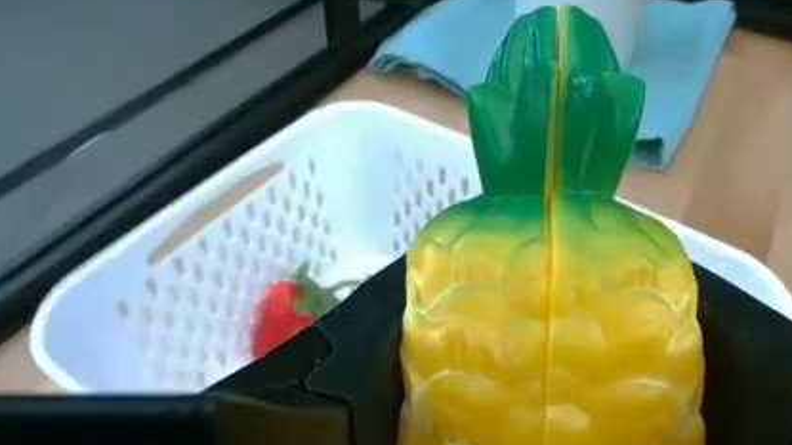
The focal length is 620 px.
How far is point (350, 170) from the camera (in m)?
0.27
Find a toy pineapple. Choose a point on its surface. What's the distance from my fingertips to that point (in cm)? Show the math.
Where the fingertips would meet: pixel (542, 280), depth ≈ 11.0 cm
Toy pineapple: pixel (550, 323), depth ≈ 6.5 cm
Forward = object depth − fingertip depth = 6.5 − 11.0 = -4.5 cm
Right of the fingertips ≈ -0.3 cm
Down from the fingertips ≈ -0.3 cm
Straight-line distance = √(forward² + right² + down²) = √((-4.5)² + (-0.3)² + (-0.3)²) = 4.5 cm
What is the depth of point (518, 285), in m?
0.07
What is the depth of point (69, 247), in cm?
27.9
